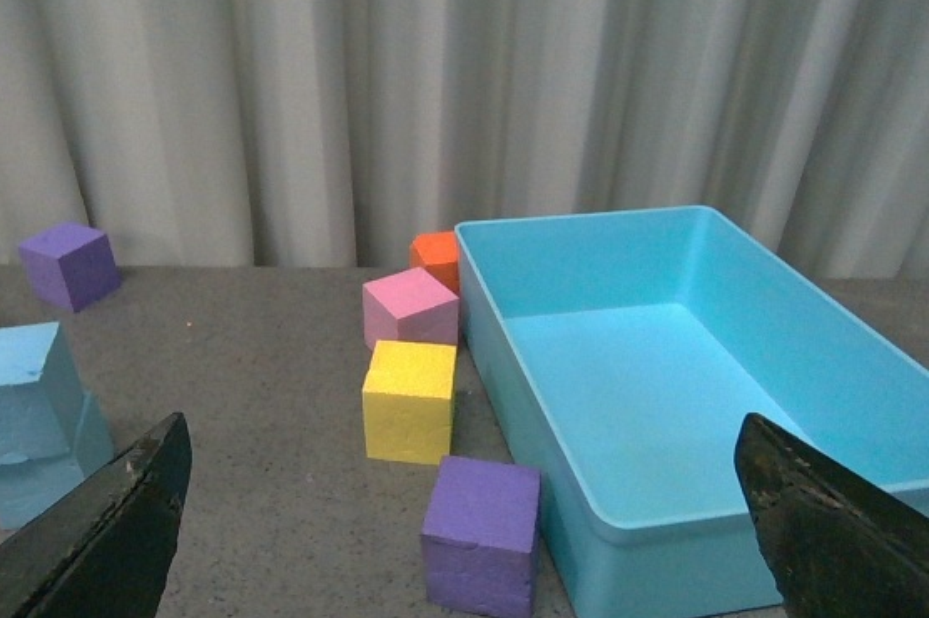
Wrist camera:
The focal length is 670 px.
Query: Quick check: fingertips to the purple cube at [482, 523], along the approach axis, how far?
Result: Still 163 millimeters.
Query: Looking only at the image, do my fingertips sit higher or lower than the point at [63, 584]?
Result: The fingertips are higher in the image.
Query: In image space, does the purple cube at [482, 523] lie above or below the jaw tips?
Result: In the photo, the purple cube at [482, 523] is below the jaw tips.
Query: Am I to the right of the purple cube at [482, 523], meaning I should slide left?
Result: no
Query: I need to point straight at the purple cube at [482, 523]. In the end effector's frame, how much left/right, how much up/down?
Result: The gripper should go 37 millimeters to the right and 215 millimeters down.
